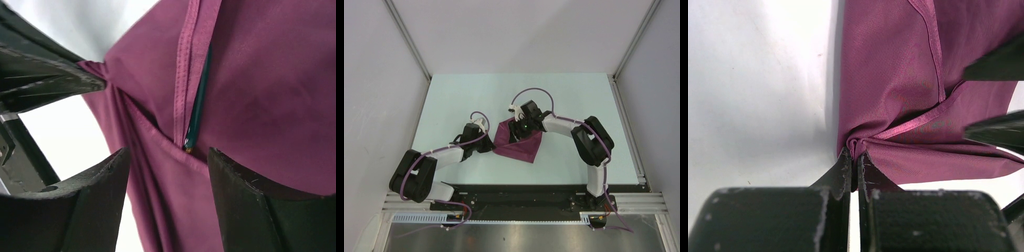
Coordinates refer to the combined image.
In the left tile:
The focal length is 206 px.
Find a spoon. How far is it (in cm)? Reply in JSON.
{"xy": [197, 105], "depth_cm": 15.7}
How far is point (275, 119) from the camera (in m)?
0.136
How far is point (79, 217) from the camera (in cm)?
6.7
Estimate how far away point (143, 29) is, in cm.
16.1
